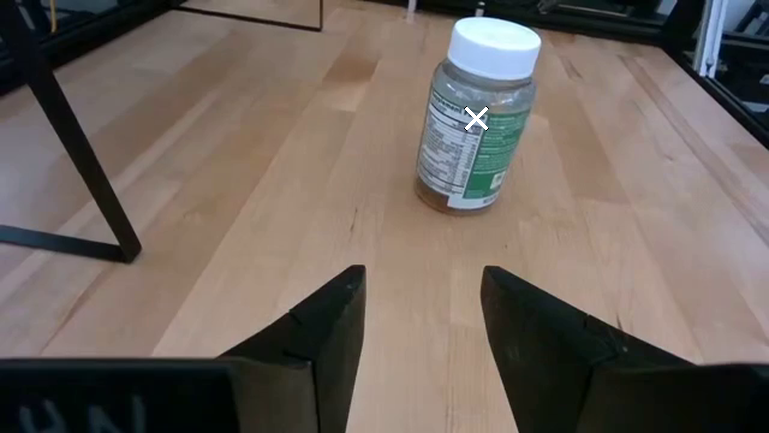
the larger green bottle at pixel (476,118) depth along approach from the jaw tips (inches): 5.1
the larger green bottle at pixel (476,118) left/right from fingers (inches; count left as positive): -1.6
